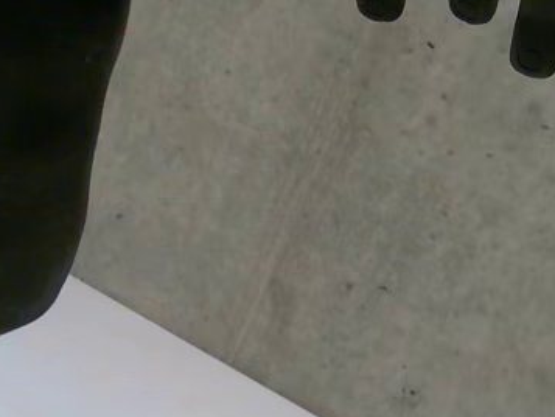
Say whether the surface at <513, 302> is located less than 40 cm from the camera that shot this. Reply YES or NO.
NO

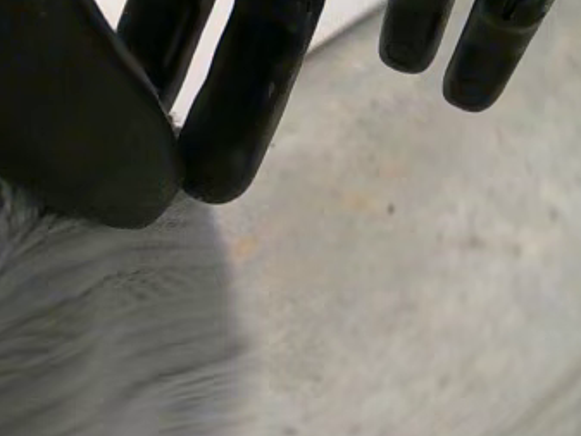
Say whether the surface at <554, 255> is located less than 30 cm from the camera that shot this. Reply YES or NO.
NO

